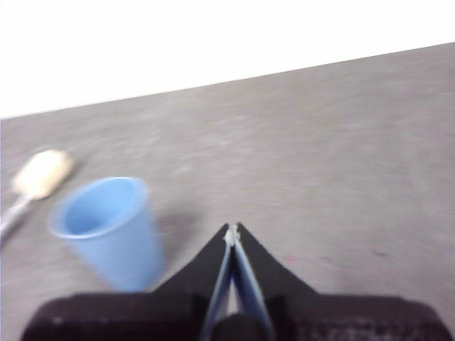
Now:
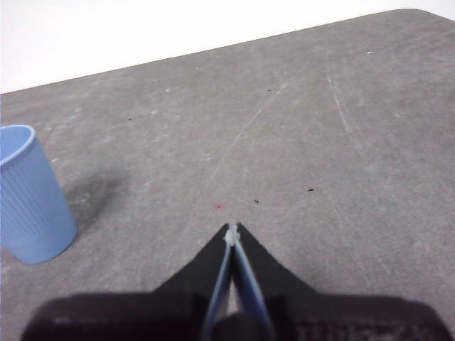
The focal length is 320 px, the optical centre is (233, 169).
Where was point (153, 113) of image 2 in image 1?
[225, 144]
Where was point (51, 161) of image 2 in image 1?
hidden
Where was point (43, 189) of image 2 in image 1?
[144, 235]
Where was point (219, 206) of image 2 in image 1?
[290, 259]
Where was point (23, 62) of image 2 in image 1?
[107, 78]
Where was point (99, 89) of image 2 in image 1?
[174, 110]
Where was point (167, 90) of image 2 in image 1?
[238, 118]
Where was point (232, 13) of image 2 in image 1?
[303, 39]
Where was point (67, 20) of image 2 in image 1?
[149, 44]
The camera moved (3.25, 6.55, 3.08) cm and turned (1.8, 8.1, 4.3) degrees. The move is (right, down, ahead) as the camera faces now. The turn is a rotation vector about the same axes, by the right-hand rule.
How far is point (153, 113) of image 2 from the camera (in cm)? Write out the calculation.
In image 1: (225, 144)
Lens distortion: small
Without the rotation = (225, 144) rotated by (-1.8, -8.1, -4.3) degrees = (178, 156)
Disparity in y = 156 - 113 = 43 px
Pixels from centre = 156 - 169 = -13 px
Depth = (focal length × move down - pixels from centre × move ahead) / disparity = (320 × 6.55 - (-13) × 3.08) / 43 = (2096 - (-40.04)) / 43 = 2136.04 / 43 = 49.7 cm
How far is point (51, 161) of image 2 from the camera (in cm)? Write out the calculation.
In image 1: hidden, so can't triangulate
Depth by eye ≈ 43.4 cm
